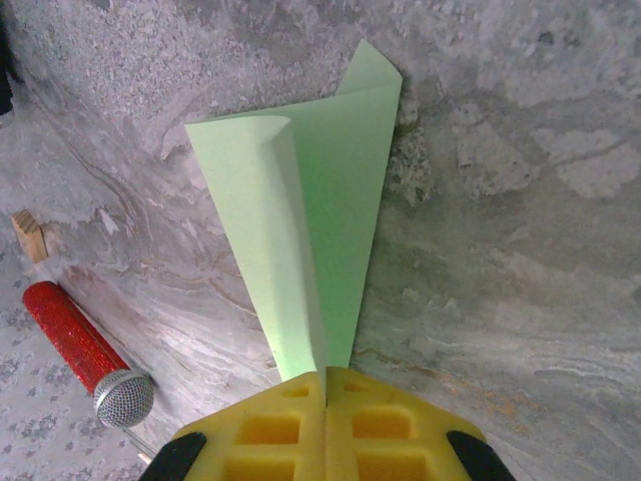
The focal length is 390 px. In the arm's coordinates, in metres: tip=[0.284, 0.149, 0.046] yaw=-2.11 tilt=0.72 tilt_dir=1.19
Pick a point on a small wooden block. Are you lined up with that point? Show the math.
Small wooden block: at (27, 229)
Spot straight below the gripper: (401, 314)
Gap right in the picture: about -0.405 m
Gap up in the picture: about -0.107 m, after correcting for the viewing angle (in raw pixels, the point is above the landing spot)
Picture right, in the arm's axes = (cos(yaw), sin(yaw)) = (cos(-2.11), sin(-2.11)) = (-0.513, -0.858)
Picture up, in the arm's axes = (-sin(yaw), cos(yaw)) = (0.858, -0.513)
Move = gap right * picture right + gap up * picture up = -0.405 * (-0.513, -0.858) + (-0.107) * (0.858, -0.513) = (0.116, 0.402) m
Target = tip + move = (0.284, 0.149) + (0.116, 0.402) = (0.400, 0.551) m
Distance to move = sqrt(0.116^2 + 0.402^2) = 0.418 m
Lined up (within 0.02 m)? 0.418 >= 0.02, so no
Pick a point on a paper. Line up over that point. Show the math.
Paper: at (294, 172)
Spot straight below the gripper: (401, 314)
Gap right in the picture: about -0.032 m
Gap up in the picture: about 0.039 m
Picture right, in the arm's axes = (cos(yaw), sin(yaw)) = (cos(-2.11), sin(-2.11)) = (-0.513, -0.858)
Picture up, in the arm's axes = (-sin(yaw), cos(yaw)) = (0.858, -0.513)
Move = gap right * picture right + gap up * picture up = -0.032 * (-0.513, -0.858) + 0.039 * (0.858, -0.513) = (0.050, 0.007) m
Target = tip + move = (0.284, 0.149) + (0.050, 0.007) = (0.334, 0.156) m
Distance to move = sqrt(0.050^2 + 0.007^2) = 0.050 m
Already lined up (within 0.02 m)? 0.050 >= 0.02, so no
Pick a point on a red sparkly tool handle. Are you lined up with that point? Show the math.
Red sparkly tool handle: at (90, 356)
Spot straight below the gripper: (401, 314)
Gap right in the picture: about -0.309 m
Gap up in the picture: about -0.210 m
Picture right, in the arm's axes = (cos(yaw), sin(yaw)) = (cos(-2.11), sin(-2.11)) = (-0.513, -0.858)
Picture up, in the arm's axes = (-sin(yaw), cos(yaw)) = (0.858, -0.513)
Move = gap right * picture right + gap up * picture up = -0.309 * (-0.513, -0.858) + (-0.210) * (0.858, -0.513) = (-0.022, 0.373) m
Target = tip + move = (0.284, 0.149) + (-0.022, 0.373) = (0.262, 0.522) m
Distance to move = sqrt((-0.022)^2 + 0.373^2) = 0.374 m
Lined up (within 0.02 m)? 0.374 >= 0.02, so no
